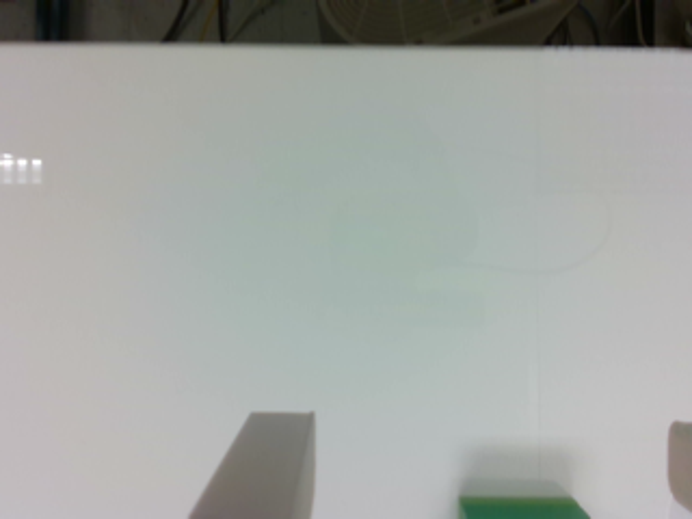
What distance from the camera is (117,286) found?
13.77 inches

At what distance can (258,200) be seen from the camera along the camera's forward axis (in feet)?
1.145

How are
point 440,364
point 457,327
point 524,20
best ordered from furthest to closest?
point 524,20, point 457,327, point 440,364

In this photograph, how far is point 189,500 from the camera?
34.9 cm

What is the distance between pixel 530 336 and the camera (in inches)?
13.68

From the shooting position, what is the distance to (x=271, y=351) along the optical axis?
0.349 m

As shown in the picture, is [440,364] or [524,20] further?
[524,20]

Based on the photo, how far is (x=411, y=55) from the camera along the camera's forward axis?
34.9 centimetres

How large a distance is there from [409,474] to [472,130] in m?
0.324

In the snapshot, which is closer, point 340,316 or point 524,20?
point 340,316

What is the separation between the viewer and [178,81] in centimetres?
35.0

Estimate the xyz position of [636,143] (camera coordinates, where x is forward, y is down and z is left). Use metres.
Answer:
(0.348, -0.060, -0.151)

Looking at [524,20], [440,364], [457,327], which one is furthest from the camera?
[524,20]

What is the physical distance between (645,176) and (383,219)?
0.452 feet

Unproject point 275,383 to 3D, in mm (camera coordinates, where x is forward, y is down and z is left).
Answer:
(349, 66, 38)

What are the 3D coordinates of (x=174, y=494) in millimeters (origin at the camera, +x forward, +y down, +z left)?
(350, 123, 91)

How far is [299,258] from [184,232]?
0.062 metres

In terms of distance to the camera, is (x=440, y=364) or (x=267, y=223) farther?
(x=267, y=223)

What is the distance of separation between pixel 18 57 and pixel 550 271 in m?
0.300

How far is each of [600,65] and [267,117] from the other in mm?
176

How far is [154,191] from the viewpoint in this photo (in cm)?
35.0

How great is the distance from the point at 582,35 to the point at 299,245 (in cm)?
113.2

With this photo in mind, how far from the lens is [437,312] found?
1.141 feet
